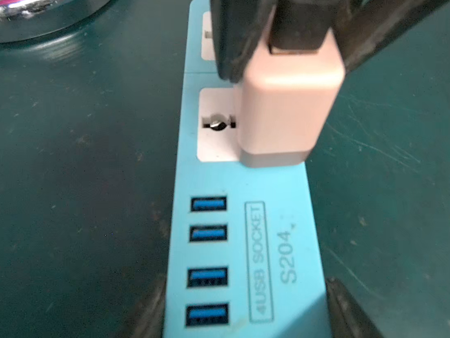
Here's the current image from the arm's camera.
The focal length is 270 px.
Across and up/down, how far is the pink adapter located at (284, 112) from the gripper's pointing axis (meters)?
Right: 0.010 meters, up: 0.060 meters.
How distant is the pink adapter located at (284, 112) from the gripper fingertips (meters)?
0.061 meters.
